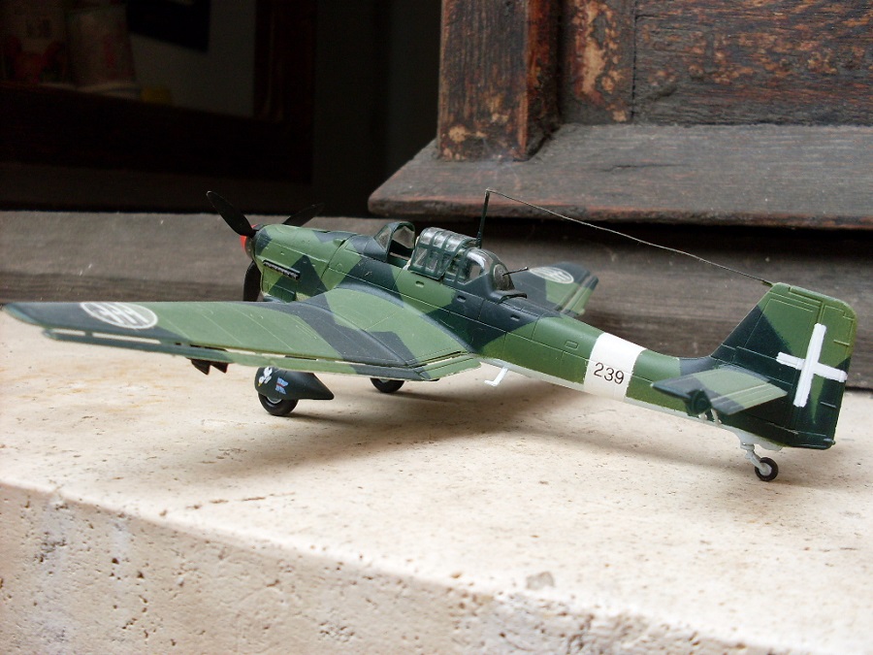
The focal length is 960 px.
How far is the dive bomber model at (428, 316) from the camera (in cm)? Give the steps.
Opposite edges: (5, 305), (841, 412)
Actual span: about 18.3 cm
Apparent span = sqrt((841 - 5)^2 + (412 - 305)^2) = 843 px
Distance = focal length * actual span / apparent span = 960 * 18.3 / 843 = 20.8 cm
